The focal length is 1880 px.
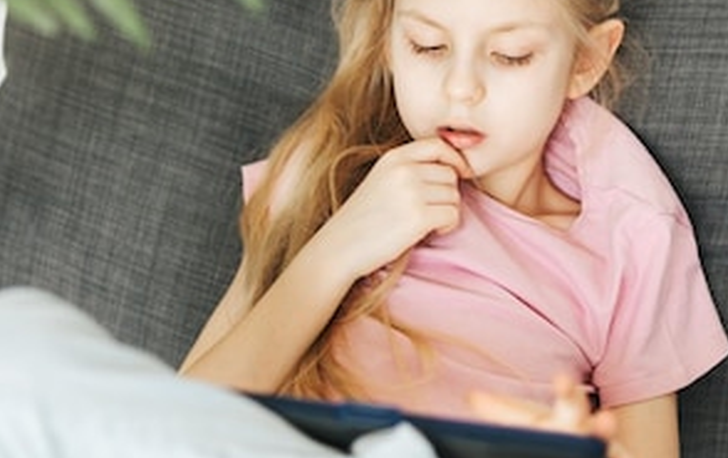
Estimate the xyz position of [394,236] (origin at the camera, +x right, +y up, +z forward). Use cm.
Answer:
(2, -1, 145)

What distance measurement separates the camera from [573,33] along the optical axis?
4.87 feet

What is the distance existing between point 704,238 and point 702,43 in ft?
0.53

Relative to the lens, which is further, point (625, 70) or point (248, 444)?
point (625, 70)

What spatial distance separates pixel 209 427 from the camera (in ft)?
3.59

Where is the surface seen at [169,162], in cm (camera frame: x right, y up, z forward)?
(-17, 6, 159)

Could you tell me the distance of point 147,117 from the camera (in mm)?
1597

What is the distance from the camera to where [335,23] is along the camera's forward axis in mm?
1587

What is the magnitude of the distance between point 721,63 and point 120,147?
50 cm

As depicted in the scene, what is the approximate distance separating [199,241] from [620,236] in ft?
1.16

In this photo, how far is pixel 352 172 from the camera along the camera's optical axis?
60.7 inches

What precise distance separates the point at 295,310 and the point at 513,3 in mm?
288

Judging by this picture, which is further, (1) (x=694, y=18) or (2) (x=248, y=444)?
(1) (x=694, y=18)

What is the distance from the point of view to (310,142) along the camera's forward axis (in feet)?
5.08

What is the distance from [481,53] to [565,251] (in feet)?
0.59

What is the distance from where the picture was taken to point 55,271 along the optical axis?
1605 mm

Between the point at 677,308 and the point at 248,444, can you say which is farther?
the point at 677,308

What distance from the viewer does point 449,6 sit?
1.45m

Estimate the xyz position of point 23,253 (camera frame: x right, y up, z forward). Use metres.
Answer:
(-0.29, -0.02, 1.61)

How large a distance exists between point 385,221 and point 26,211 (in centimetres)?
35

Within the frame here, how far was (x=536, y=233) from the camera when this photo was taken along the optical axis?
5.00ft
